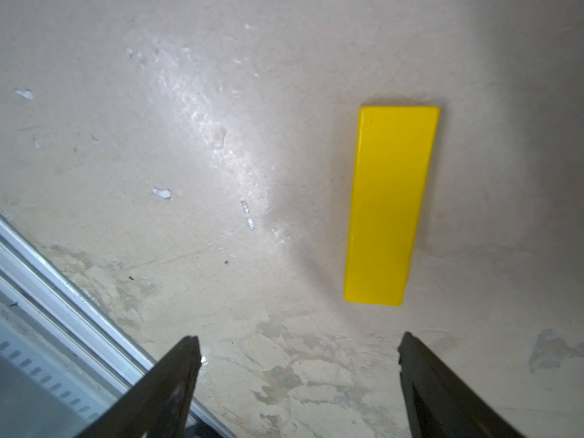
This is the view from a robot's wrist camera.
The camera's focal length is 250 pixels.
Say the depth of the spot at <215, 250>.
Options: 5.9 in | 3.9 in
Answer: 5.9 in
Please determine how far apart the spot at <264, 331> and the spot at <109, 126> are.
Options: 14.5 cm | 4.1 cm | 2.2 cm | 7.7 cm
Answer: 14.5 cm
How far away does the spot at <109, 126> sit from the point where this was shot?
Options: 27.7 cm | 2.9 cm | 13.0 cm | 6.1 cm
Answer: 13.0 cm
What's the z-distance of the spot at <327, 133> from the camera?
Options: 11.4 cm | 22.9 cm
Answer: 11.4 cm
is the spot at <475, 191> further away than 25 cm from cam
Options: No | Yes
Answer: No
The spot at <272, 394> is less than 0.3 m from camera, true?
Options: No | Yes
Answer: Yes
